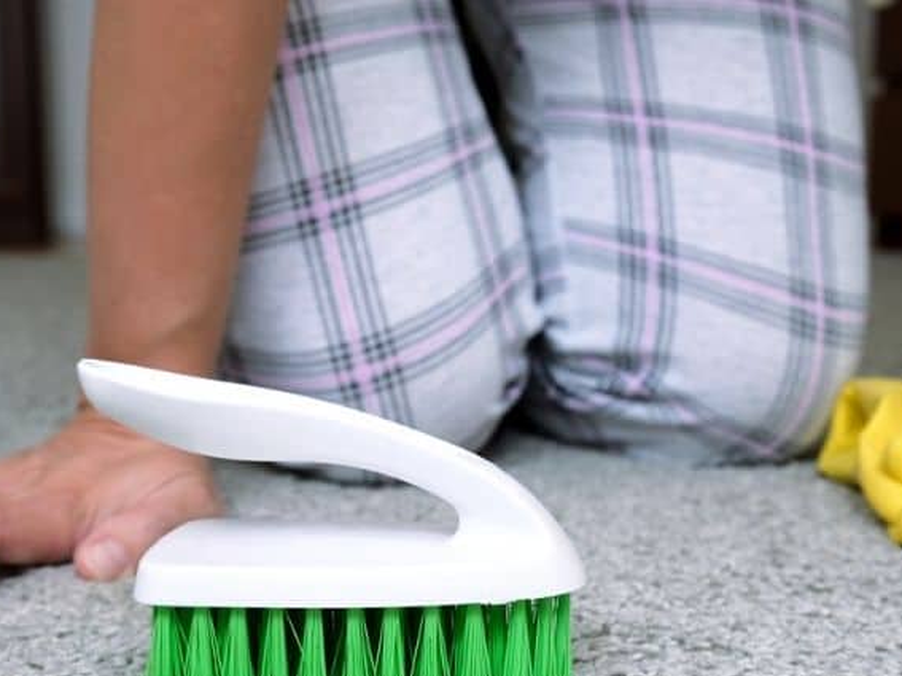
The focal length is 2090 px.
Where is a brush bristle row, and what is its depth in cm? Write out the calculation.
Pixel: (358, 659)
Edge pixels: (148, 665), (571, 652)
Size in the image = sqrt((571 - 148)^2 + (665 - 652)^2) = 423 px
Physical size: about 12.5 cm
Depth = focal length * physical size / size in the image = 2090 * 12.5 / 423 = 61.8 cm
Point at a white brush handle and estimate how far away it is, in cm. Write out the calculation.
Pixel: (307, 441)
Edge pixels: (78, 374), (560, 532)
Size in the image = sqrt((560 - 78)^2 + (532 - 374)^2) = 507 px
Physical size: about 14.4 cm
Depth = focal length * physical size / size in the image = 2090 * 14.4 / 507 = 59.4 cm
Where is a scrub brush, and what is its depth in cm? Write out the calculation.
Pixel: (341, 574)
Edge pixels: (83, 388), (570, 651)
Size in the image = sqrt((570 - 83)^2 + (651 - 388)^2) = 553 px
Physical size: about 16.1 cm
Depth = focal length * physical size / size in the image = 2090 * 16.1 / 553 = 60.8 cm
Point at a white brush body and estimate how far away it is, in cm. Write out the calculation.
Pixel: (331, 555)
Edge pixels: (88, 398), (584, 579)
Size in the image = sqrt((584 - 88)^2 + (579 - 398)^2) = 528 px
Physical size: about 15.1 cm
Depth = focal length * physical size / size in the image = 2090 * 15.1 / 528 = 59.8 cm
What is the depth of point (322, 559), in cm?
60.2
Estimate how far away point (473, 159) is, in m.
0.908
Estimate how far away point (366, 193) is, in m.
0.876
